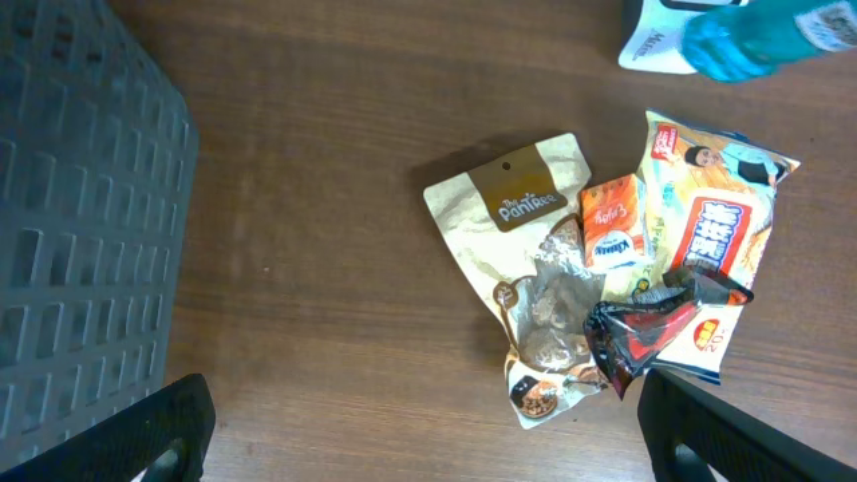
Seen in this image, does the orange packet at pixel (x=615, y=224) lie right or left of the gripper?
=> right
Is the black-red wrapper at pixel (x=643, y=334) too far for the gripper's fingertips, given they can travel 530 mm at most?
=> No
From the camera's view, to reach the orange packet at pixel (x=615, y=224), which way must the bottle at pixel (x=763, y=32) travel horizontally?
=> left
The scanner at pixel (x=654, y=39) stays put; if you carried the tan pouch at pixel (x=516, y=201) there, would you move it right or left across the image?
=> right
Hey, how would you shift the yellow bag at pixel (x=709, y=201) so it ends up where the black-red wrapper at pixel (x=643, y=334) is? Use the camera's left/right, up/down and forward/back. (Unit: millimeters) A rough figure will do. Count right and up and forward as positive.
=> -60, -107, -11
Is the gripper currently left of the dark grey basket at pixel (x=81, y=201)?
=> No
Measured from the camera, is the scanner at pixel (x=654, y=39) closer or farther than the dark grey basket at pixel (x=81, y=201)?
=> farther
Gripper should back off from the bottle at pixel (x=763, y=32). Down or up in the image?
=> down
